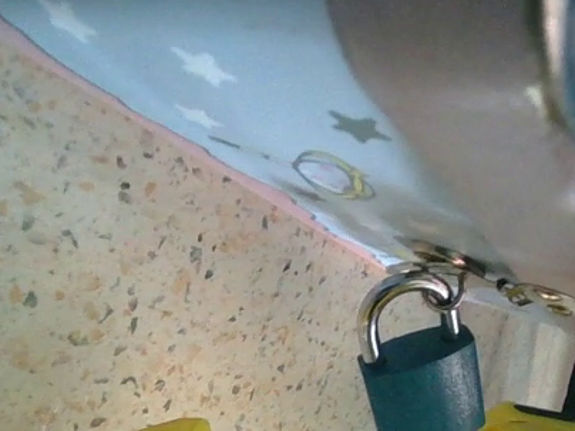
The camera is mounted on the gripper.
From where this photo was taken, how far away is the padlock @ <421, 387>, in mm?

It's about 109 millimetres away.

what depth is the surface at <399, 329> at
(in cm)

Its depth is about 19.7 centimetres.

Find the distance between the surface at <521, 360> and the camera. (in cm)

36.9 centimetres.

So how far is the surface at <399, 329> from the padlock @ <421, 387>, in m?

Around 0.090 metres.

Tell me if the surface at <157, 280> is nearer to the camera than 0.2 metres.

Yes

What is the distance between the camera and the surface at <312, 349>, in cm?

15.5 centimetres, roughly.

